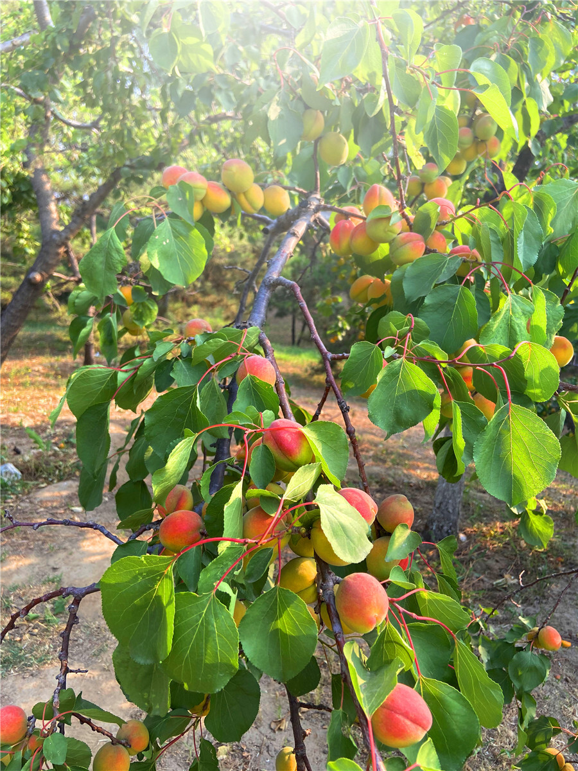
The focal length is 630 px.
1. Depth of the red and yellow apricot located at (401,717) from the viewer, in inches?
17.0 in
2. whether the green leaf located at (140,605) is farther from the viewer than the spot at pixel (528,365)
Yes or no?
no
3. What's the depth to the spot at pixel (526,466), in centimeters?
56.7 cm
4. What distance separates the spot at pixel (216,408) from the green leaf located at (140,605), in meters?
0.252 m
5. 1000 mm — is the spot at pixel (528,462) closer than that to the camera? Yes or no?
yes
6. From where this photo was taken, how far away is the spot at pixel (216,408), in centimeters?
69.6 cm
